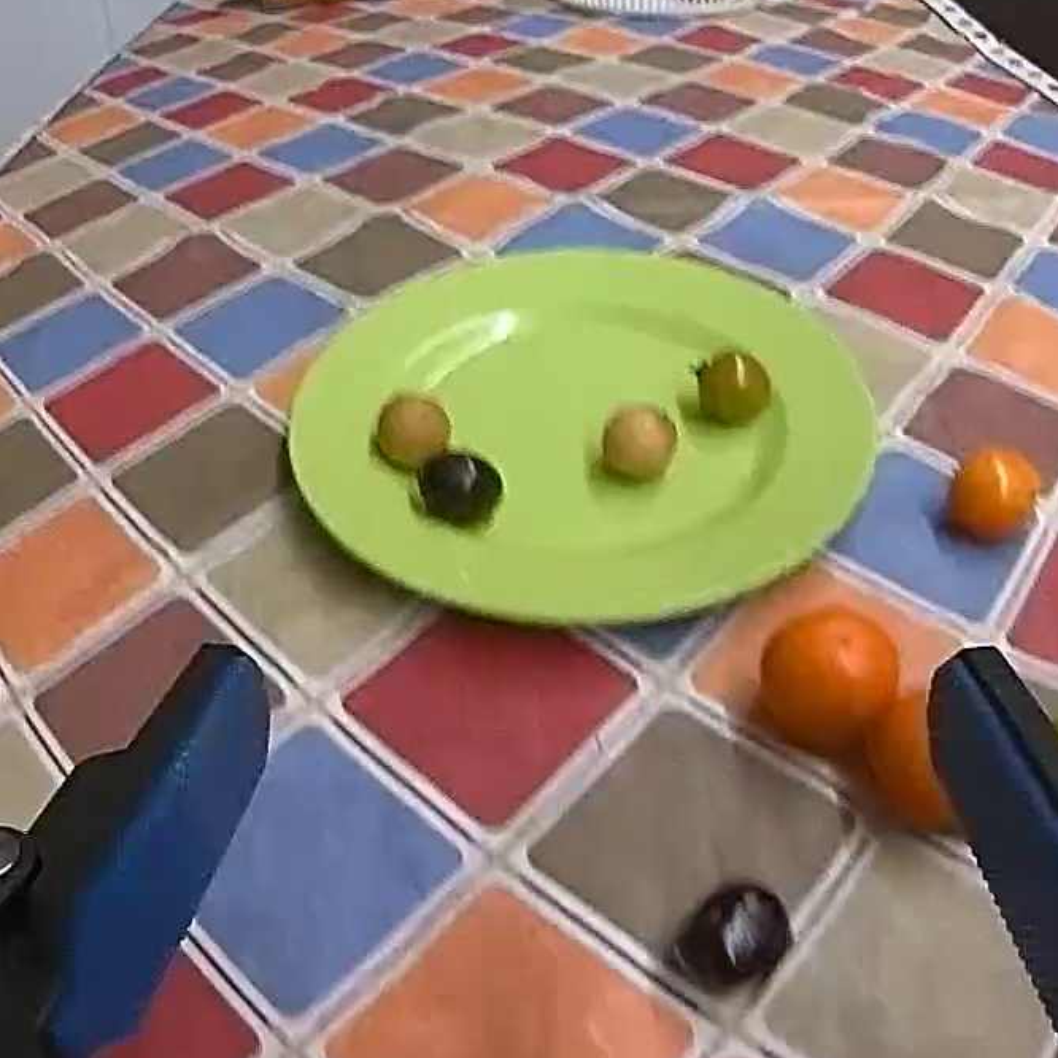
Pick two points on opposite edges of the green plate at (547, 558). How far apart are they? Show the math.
Real size ≈ 21.7 cm
Edge pixels: (286, 438), (879, 438)
Apparent size = 879 - 286 = 593 px
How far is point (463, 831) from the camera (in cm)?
24.4
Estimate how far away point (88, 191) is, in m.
0.585
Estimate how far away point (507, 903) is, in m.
0.228
